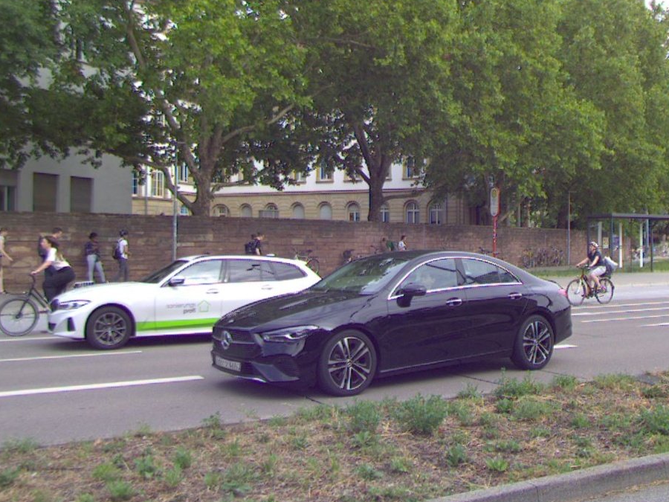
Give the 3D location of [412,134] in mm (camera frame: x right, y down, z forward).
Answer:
(2954, -4195, 27125)

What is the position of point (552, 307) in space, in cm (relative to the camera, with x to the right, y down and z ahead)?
(274, 68, 898)

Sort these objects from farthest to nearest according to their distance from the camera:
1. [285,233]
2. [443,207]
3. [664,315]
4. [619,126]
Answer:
[443,207] → [619,126] → [285,233] → [664,315]

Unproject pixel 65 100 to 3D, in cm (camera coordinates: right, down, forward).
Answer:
(-965, -525, 2732)

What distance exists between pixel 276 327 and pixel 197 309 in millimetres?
4836

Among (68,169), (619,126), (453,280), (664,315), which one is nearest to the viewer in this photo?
(453,280)

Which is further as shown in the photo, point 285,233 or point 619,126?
point 619,126

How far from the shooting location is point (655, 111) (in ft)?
138

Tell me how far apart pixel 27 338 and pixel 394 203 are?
53699mm

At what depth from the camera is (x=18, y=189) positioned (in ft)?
104

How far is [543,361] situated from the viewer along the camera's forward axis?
8.82m

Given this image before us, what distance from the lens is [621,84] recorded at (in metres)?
34.1

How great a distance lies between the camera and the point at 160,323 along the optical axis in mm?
12090

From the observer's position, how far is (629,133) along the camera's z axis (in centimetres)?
4024

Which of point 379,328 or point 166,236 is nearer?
point 379,328

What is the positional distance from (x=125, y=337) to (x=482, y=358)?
628 cm

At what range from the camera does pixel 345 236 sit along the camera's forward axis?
3085cm

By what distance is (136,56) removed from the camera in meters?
25.9

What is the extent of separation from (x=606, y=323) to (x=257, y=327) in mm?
8151

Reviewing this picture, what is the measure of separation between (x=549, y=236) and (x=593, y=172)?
4637mm

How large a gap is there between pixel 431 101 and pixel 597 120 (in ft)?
40.6

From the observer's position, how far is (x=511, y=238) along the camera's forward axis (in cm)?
4096

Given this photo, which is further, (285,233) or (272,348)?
(285,233)
